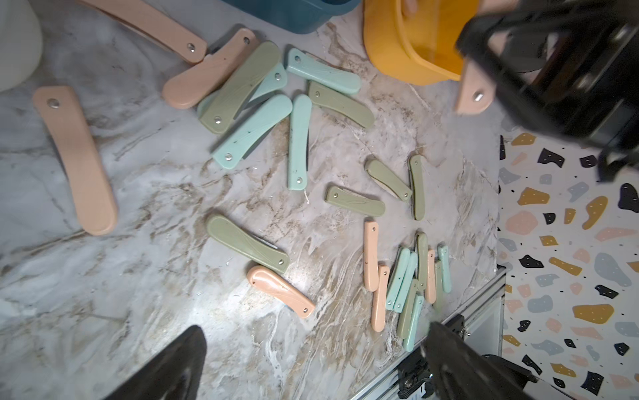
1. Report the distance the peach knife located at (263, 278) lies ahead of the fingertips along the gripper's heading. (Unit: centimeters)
12.1cm
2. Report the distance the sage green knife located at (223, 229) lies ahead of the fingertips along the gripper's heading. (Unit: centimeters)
12.1cm
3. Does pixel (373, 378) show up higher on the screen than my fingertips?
no
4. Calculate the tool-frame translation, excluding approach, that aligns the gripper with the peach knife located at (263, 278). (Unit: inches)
2.2in left; 3.3in down
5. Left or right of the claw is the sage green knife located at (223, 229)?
left
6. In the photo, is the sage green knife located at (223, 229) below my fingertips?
no
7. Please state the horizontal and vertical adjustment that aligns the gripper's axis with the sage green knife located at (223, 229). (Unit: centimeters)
8.9cm left; 2.7cm down
